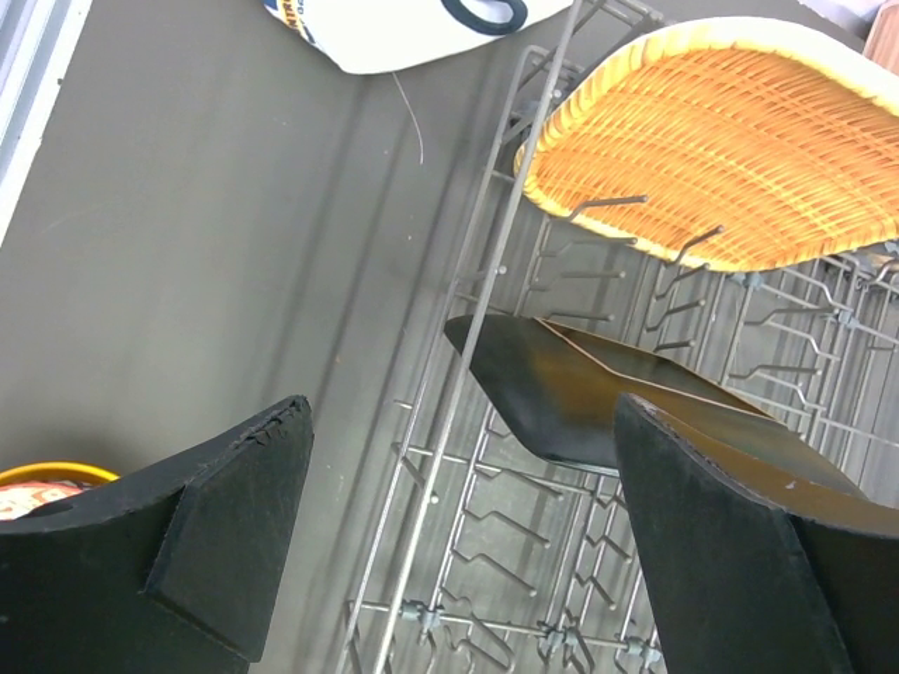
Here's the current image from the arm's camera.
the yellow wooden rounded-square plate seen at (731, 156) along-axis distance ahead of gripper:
17 cm
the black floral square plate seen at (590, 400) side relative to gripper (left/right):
Right
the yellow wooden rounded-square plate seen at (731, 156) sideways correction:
14 cm right
